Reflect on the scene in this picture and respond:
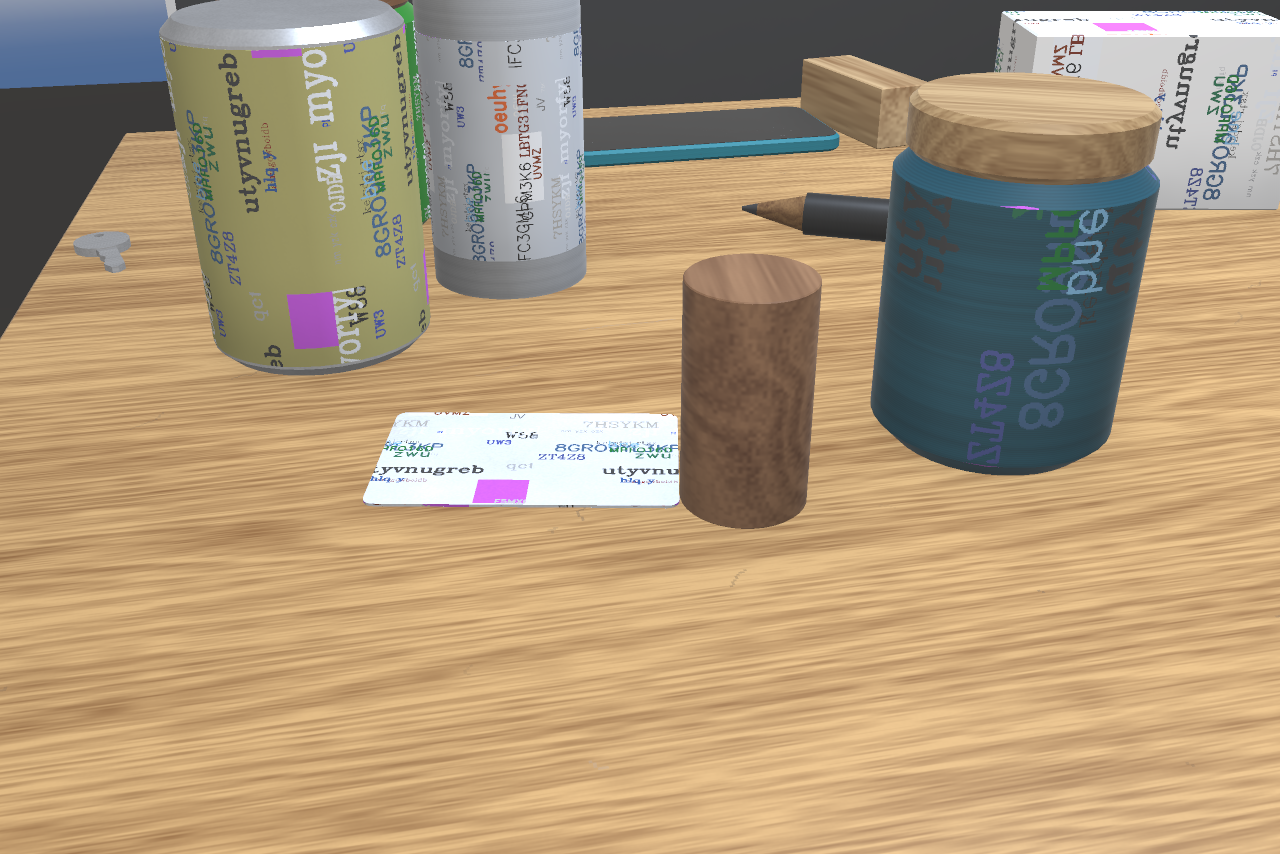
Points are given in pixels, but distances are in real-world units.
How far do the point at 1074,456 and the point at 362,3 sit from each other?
0.260m

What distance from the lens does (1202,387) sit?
39.5cm

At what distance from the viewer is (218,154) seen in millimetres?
369

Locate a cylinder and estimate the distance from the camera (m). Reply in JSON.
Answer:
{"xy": [747, 388], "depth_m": 0.302}

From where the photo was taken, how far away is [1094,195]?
1.001 ft

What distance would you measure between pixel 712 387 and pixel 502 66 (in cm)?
17.7

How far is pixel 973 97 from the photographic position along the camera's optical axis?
0.323 metres

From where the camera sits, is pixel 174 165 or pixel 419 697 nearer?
pixel 419 697

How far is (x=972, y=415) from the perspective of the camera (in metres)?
0.333

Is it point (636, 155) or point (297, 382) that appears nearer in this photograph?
point (297, 382)

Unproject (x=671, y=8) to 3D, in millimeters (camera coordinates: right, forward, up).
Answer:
(27, 1071, 365)

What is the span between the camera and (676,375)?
40.4 cm

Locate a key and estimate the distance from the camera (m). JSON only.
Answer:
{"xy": [104, 248], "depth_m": 0.505}

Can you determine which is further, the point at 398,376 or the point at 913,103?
the point at 398,376

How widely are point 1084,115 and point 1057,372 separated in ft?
0.216

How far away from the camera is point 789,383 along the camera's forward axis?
0.996ft

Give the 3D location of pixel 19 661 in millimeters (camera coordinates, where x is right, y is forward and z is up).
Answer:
(-138, 273, -52)

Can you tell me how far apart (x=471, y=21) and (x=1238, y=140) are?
1.131 ft

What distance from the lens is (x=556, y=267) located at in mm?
465
